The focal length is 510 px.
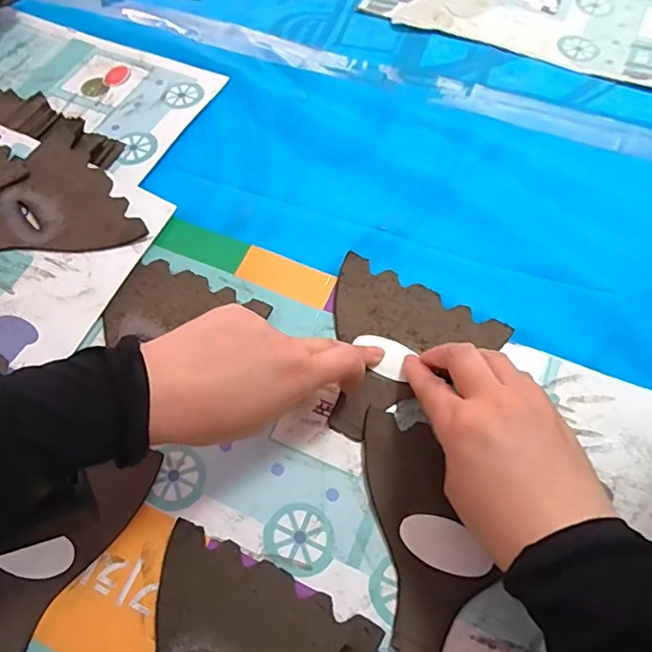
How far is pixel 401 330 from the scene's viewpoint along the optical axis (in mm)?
369

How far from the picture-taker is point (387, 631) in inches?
10.65

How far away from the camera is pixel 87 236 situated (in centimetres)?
36.6

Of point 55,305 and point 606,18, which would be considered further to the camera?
point 606,18

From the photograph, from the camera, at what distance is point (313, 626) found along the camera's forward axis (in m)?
0.27

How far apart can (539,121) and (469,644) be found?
42.5 centimetres

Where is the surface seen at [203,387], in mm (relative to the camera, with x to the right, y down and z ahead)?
(-62, 31, 246)

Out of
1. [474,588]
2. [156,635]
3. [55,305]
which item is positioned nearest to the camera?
[156,635]

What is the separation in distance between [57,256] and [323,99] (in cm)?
28.3

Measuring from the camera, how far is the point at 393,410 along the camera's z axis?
33.8cm

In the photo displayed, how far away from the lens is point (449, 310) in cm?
37.8

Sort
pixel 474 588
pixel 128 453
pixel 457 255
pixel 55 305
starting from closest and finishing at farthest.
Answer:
pixel 128 453, pixel 474 588, pixel 55 305, pixel 457 255

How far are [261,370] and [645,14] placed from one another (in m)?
0.59

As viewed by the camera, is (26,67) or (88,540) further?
(26,67)

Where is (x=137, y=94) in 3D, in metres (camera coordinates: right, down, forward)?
(-0.179, -0.216, 0.473)

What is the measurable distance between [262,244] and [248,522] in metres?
0.21

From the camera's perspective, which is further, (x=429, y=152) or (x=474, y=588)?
(x=429, y=152)

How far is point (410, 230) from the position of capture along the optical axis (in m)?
0.42

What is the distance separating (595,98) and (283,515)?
46.8 cm

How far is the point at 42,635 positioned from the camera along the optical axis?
0.810ft

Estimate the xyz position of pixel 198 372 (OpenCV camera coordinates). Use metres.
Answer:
(-0.065, 0.024, 0.249)

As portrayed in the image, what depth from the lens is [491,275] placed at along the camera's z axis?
403mm

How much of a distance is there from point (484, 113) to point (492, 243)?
0.493 feet
